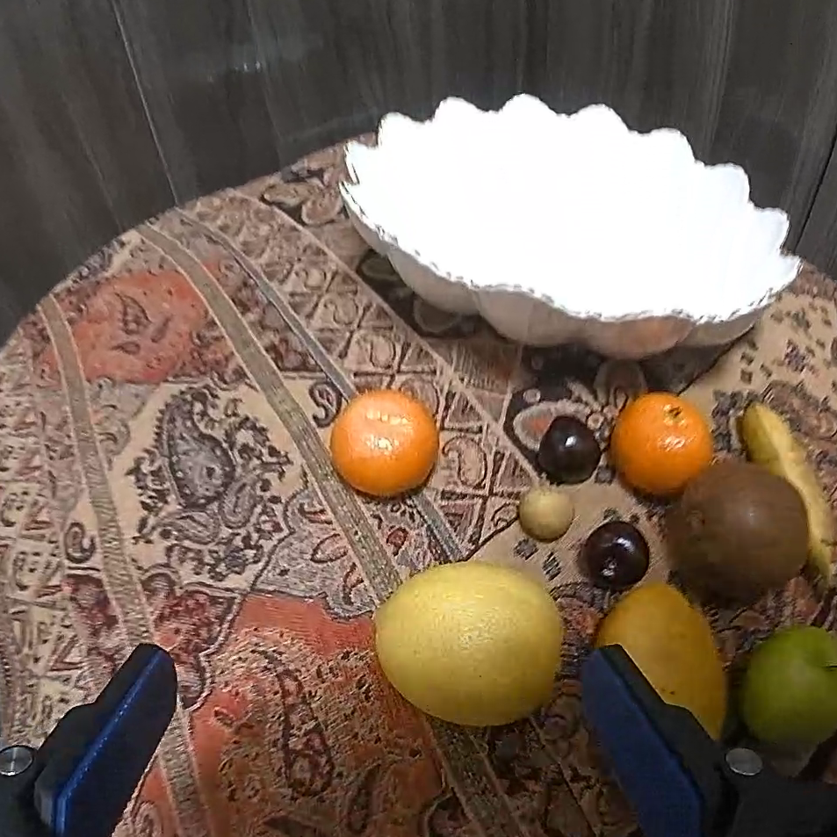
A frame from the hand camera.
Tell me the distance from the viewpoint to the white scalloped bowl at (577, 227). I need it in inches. 12.8 in from the camera.
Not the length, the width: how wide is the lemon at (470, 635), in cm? Best guess: 5.9 cm.
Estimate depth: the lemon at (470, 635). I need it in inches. It's about 6.0 in away.
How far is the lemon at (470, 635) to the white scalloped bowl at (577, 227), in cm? Estimated: 30.8 cm.
